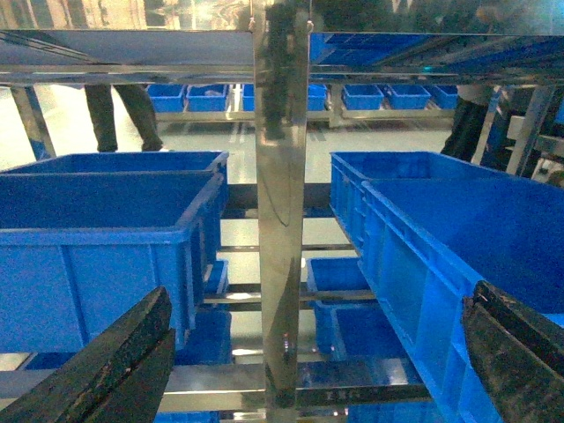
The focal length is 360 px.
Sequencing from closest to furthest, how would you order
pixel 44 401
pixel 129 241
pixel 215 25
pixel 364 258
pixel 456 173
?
1. pixel 44 401
2. pixel 215 25
3. pixel 129 241
4. pixel 364 258
5. pixel 456 173

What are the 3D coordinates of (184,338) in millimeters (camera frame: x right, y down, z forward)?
(-140, 157, 472)

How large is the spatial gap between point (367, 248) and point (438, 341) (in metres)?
0.273

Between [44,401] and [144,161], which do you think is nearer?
[44,401]

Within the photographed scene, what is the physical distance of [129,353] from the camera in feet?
0.266

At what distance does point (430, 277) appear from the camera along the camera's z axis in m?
0.395

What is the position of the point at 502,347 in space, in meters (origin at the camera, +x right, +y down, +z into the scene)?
(0.049, 0.029, 0.082)

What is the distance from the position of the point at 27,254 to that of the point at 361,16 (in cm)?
42.4

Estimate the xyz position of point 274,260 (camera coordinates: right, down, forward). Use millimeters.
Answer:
(-14, 36, 322)

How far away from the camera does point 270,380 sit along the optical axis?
0.409 m

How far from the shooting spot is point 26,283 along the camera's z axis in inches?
16.45

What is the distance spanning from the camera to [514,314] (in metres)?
0.083

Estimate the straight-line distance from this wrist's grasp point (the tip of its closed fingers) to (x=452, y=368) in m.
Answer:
0.322

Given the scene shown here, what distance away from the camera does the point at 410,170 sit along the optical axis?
1.125 m

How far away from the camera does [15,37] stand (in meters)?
0.300

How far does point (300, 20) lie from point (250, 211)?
0.904 m

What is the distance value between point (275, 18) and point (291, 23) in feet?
0.034

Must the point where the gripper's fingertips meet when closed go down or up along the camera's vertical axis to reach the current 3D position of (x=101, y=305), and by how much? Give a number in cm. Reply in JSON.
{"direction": "down", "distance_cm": 8.2}

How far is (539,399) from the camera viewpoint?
7.1 centimetres

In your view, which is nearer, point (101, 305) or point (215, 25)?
point (215, 25)

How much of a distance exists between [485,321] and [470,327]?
0.011 metres

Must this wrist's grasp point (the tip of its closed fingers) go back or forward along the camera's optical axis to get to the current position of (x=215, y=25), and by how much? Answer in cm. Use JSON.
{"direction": "forward", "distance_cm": 13.0}

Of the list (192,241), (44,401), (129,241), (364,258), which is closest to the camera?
(44,401)

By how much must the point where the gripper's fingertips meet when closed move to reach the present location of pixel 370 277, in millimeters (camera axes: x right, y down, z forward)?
(131, 77, 524)

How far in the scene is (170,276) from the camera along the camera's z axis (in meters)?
0.428

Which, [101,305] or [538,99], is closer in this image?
[101,305]
